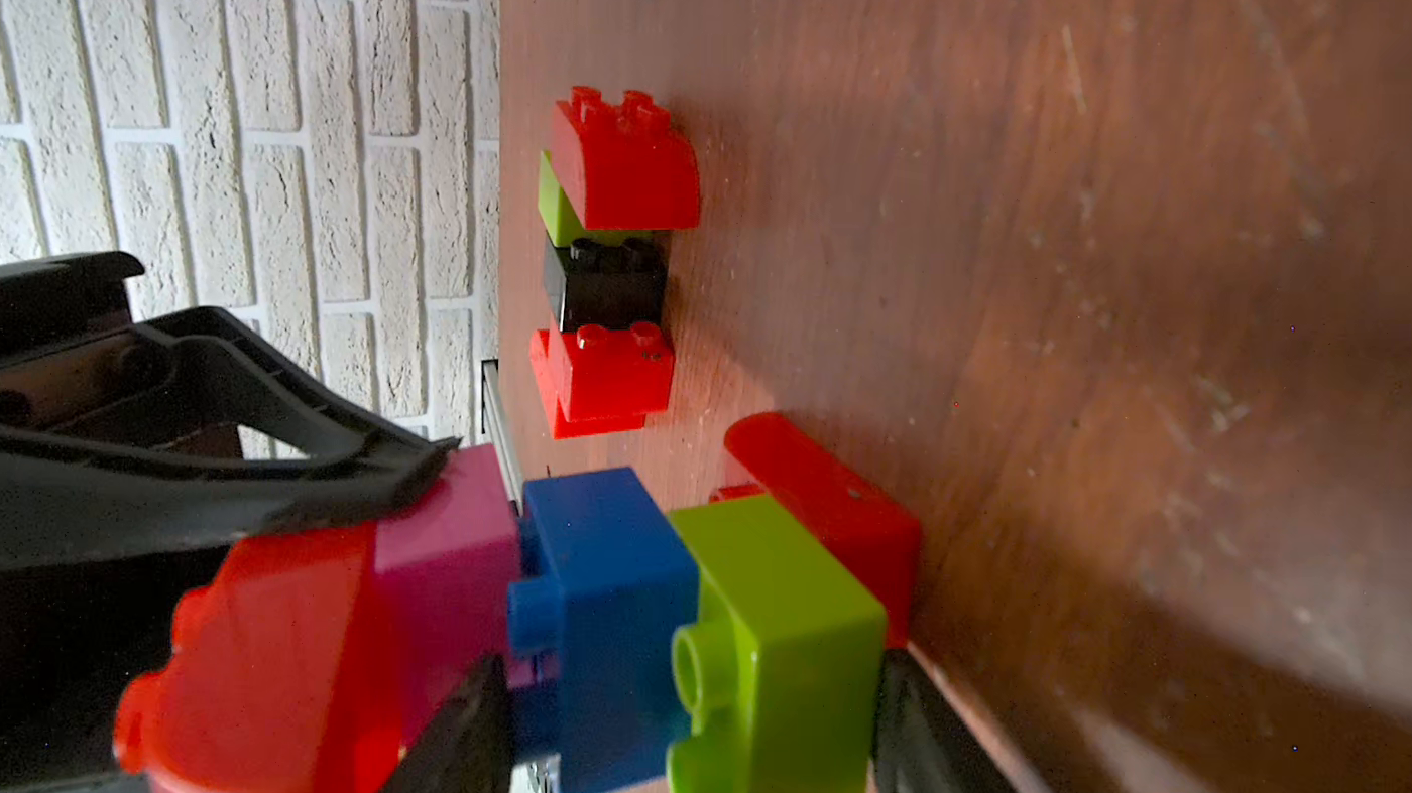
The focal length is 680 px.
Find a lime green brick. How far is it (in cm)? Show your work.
Position in the image: (777, 662)
Edges: (675, 682), (876, 684)
Apparent span = √((876 - 675)² + (684 - 682)²) = 201 px
Real span ≈ 2.6 cm
Distance = focal length × real span / apparent span = 680 × 2.6 / 201 = 8.8 cm
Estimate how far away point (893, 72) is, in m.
0.10
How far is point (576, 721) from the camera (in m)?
0.09
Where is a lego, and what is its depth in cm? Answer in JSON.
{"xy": [608, 590], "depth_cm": 9.1}
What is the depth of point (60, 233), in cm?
53.4
